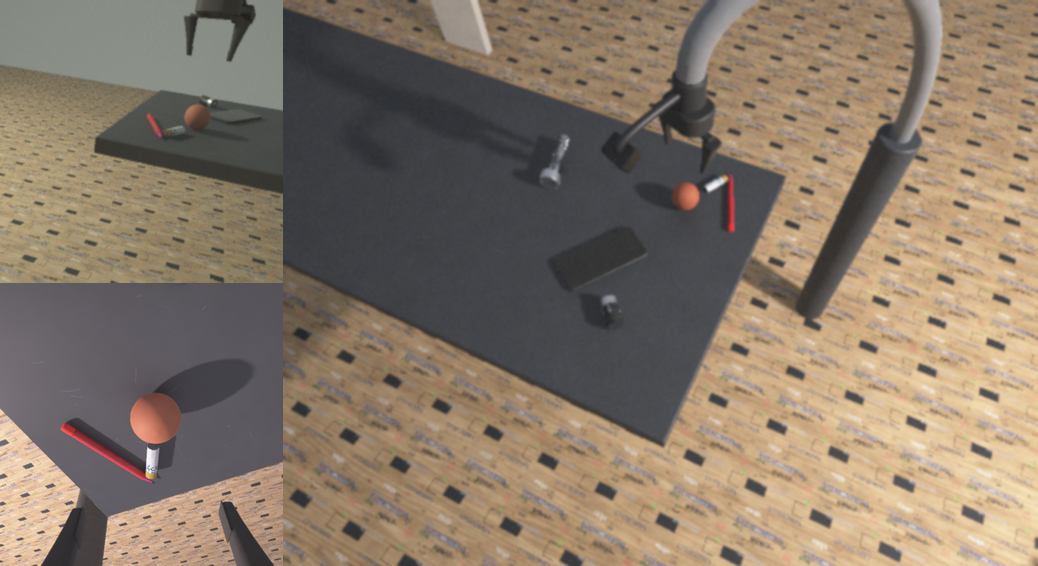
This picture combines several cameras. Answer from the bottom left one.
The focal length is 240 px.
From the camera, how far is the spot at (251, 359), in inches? 9.0 in.
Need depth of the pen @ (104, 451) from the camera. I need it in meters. 0.286 m.
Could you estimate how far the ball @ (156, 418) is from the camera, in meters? 0.213 m.
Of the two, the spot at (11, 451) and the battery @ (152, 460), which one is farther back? The spot at (11, 451).
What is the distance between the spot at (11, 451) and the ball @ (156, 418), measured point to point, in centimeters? 121.8 cm.
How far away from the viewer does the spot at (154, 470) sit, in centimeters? 29.8 cm.
